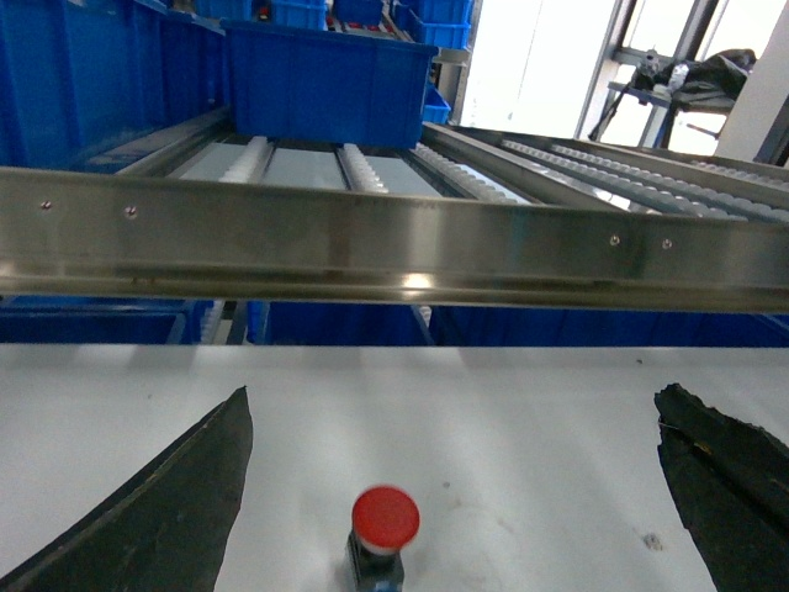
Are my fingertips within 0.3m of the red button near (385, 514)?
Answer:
Yes
